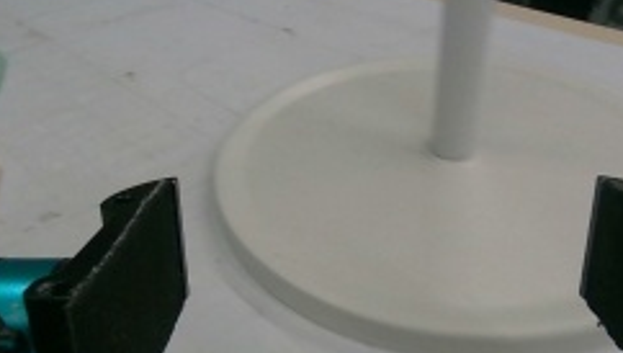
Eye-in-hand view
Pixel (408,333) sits 16.8 cm from the camera.
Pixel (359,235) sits 20.3 cm from the camera.
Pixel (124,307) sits 7.8 cm from the camera.
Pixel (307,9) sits 45.4 cm from the camera.
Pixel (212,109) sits 31.6 cm from the camera.
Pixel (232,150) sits 25.5 cm from the camera.
